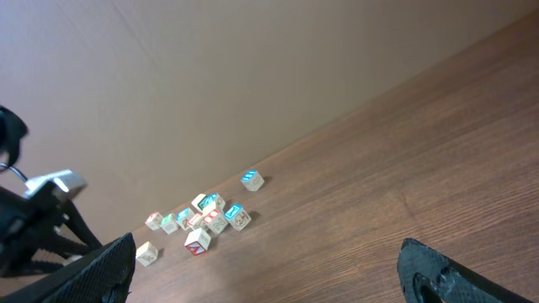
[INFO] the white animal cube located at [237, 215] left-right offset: left 2 inches
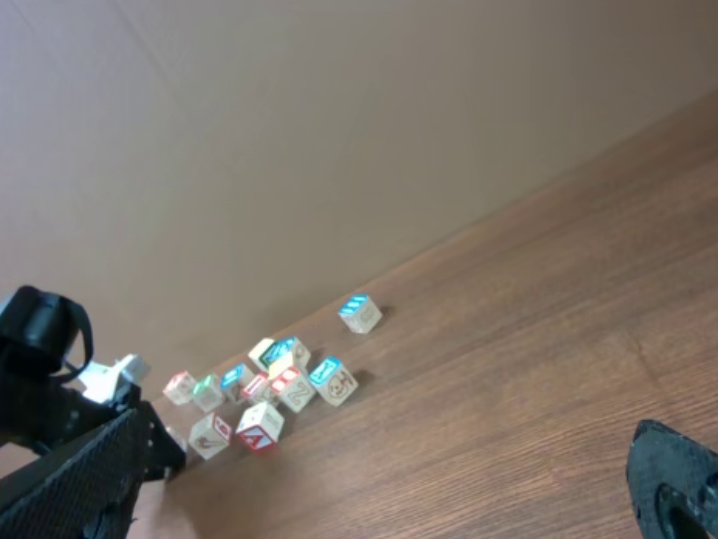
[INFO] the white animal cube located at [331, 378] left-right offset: left 2 inches
